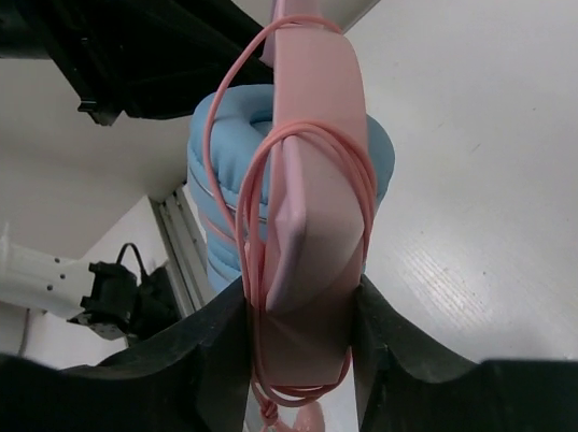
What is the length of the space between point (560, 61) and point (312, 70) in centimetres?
49.5

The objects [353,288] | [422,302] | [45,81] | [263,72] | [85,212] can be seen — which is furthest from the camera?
[85,212]

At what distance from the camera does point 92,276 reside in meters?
0.548

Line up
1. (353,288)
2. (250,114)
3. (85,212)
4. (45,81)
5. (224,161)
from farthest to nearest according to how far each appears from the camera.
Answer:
(85,212) → (45,81) → (250,114) → (224,161) → (353,288)

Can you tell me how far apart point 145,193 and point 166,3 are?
0.699 metres

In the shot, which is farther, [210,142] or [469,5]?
[469,5]

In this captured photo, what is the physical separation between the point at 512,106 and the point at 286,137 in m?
0.476

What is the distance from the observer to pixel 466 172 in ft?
1.602

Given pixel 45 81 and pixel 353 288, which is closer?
pixel 353 288

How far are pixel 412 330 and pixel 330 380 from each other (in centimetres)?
5.2

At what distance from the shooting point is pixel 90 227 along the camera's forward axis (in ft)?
2.795

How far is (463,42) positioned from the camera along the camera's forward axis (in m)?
0.585

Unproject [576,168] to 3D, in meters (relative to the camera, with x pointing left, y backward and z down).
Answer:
(-0.300, -0.418, -0.050)

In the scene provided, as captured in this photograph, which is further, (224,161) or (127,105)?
(127,105)

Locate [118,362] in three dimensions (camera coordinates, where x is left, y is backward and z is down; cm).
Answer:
(2.9, -7.3, 2.5)

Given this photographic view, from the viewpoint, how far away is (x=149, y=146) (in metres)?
0.798

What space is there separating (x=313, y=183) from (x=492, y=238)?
389 mm

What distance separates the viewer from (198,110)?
178 mm

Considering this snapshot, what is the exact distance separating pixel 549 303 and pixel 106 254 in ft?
2.473

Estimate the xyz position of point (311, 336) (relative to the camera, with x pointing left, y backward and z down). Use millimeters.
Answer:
(-7, -125, 36)

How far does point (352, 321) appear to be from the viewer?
0.125 meters

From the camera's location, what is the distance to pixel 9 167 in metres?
0.725

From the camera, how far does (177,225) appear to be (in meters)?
0.790
